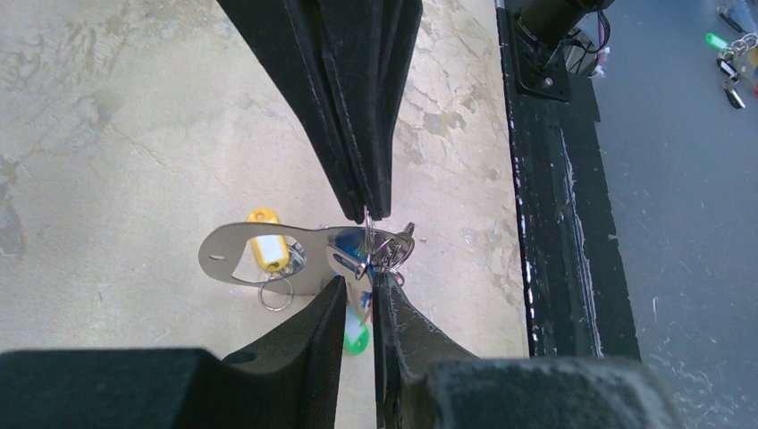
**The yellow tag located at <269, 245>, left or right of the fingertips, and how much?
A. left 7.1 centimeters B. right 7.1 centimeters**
A

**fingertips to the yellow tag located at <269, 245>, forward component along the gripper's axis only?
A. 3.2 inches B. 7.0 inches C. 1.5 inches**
A

